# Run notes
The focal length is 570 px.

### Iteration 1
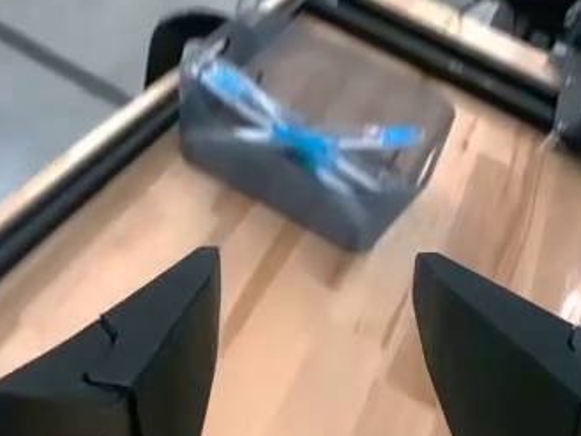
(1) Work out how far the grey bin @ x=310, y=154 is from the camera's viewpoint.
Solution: 452 mm

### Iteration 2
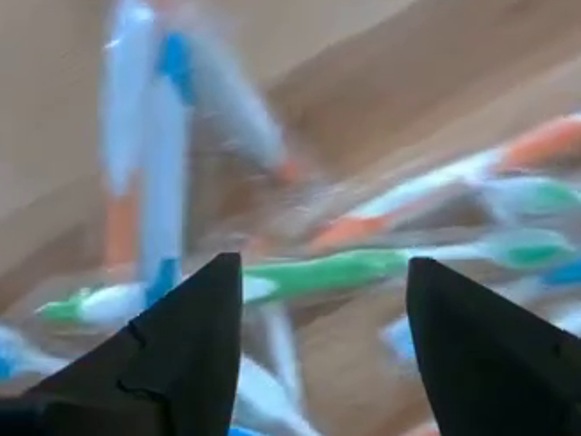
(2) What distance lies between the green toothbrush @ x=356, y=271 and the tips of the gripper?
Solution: 92 mm

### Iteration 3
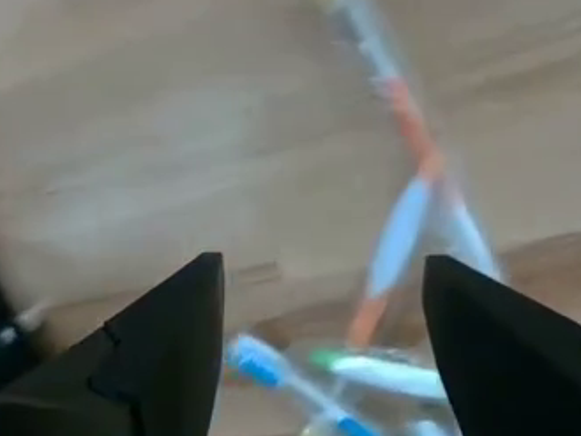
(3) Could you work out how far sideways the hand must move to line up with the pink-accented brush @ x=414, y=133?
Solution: Right by 50 mm

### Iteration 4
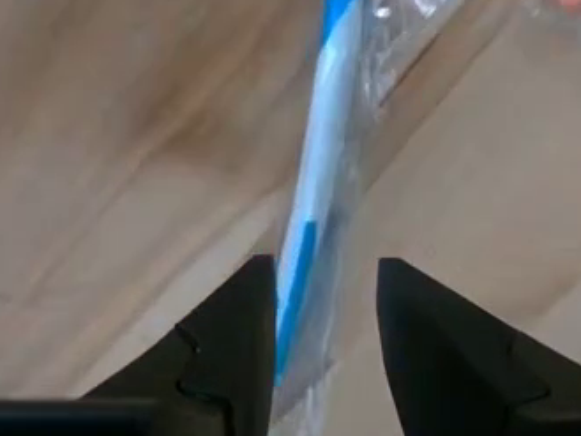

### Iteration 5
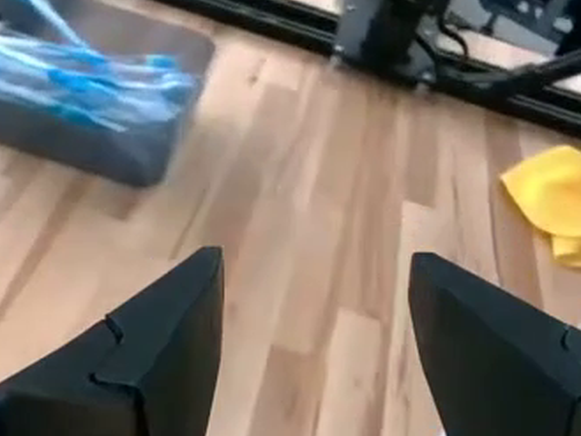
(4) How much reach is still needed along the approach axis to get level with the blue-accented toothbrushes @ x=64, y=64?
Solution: 376 mm
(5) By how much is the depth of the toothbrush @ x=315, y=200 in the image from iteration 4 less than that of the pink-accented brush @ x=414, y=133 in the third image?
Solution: 107 mm
